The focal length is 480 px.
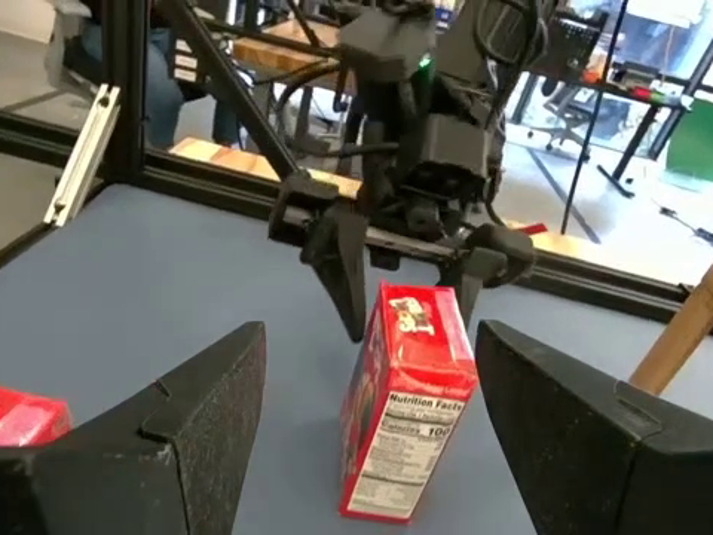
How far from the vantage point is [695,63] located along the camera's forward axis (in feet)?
12.858

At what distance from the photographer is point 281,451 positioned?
30.1cm

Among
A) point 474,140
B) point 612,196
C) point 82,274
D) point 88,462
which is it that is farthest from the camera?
point 612,196

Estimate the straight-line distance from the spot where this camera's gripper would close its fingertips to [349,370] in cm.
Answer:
27.3

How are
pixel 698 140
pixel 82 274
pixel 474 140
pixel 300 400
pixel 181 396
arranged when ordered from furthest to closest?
1. pixel 698 140
2. pixel 82 274
3. pixel 300 400
4. pixel 474 140
5. pixel 181 396

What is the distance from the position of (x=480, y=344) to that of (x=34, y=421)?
0.449ft

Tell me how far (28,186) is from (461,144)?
441 mm

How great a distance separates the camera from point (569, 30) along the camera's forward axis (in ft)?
11.060

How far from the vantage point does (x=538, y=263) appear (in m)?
0.588

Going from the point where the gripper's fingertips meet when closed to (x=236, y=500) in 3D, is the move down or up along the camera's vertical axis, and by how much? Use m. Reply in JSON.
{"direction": "down", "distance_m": 0.024}

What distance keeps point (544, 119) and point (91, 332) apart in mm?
4630

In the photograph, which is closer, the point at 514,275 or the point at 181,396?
the point at 181,396

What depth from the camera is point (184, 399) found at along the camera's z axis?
2.74 inches

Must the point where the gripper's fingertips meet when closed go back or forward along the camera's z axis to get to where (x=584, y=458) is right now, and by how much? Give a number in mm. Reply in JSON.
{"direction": "back", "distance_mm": 40}

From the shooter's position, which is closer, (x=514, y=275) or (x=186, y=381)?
(x=186, y=381)

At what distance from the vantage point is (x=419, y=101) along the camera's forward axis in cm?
33.1

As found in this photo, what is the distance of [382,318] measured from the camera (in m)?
0.243

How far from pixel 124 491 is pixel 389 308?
0.661 feet

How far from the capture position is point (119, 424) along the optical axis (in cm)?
6.2

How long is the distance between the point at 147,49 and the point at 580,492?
0.531 meters

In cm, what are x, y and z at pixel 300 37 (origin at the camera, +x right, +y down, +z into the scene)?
(-17.8, -73.3, 153.4)

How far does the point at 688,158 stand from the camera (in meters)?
4.261

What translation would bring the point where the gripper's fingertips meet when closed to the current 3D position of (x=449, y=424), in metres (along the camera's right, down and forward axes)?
(0.037, 0.056, 0.121)

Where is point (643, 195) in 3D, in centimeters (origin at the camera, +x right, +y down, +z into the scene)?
(230.8, -58.0, 396.1)

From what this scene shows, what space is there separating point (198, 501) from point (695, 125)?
5.125 metres

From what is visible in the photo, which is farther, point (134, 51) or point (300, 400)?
point (134, 51)

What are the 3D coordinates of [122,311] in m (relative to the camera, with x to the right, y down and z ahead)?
(-0.181, 0.034, 0.368)
